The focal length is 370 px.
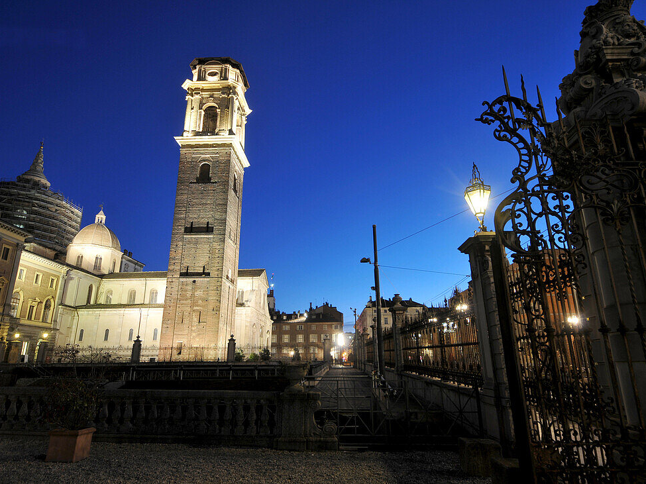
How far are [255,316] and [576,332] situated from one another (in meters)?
51.0

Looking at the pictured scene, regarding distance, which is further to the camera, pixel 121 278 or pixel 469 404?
pixel 121 278

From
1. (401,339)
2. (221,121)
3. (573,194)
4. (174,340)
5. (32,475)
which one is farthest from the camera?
(221,121)

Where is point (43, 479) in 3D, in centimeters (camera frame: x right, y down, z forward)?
(-432, 366, 551)

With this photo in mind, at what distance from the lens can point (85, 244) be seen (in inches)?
2328

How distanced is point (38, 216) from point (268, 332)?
156 ft

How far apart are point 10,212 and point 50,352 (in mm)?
34854

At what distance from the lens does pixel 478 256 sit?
798cm

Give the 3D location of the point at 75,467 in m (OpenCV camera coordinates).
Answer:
(-4.20, 3.82, 6.07)

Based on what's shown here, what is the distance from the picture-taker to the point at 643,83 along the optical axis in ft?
15.1

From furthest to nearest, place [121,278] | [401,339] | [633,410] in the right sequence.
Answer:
1. [121,278]
2. [401,339]
3. [633,410]

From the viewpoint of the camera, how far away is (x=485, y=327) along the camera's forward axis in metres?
7.86

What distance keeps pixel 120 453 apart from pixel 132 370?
766 inches

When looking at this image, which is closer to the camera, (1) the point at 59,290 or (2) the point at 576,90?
(2) the point at 576,90

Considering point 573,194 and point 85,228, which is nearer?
point 573,194

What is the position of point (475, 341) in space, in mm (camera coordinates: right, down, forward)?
(3866, 2530, 9416)

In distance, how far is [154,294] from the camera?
55.1m

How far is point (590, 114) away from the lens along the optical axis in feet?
15.8

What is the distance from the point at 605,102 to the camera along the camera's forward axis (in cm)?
461

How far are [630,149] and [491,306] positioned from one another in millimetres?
4032

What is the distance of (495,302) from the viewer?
7.54 meters

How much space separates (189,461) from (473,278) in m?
6.85

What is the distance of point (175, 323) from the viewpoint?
37561 millimetres
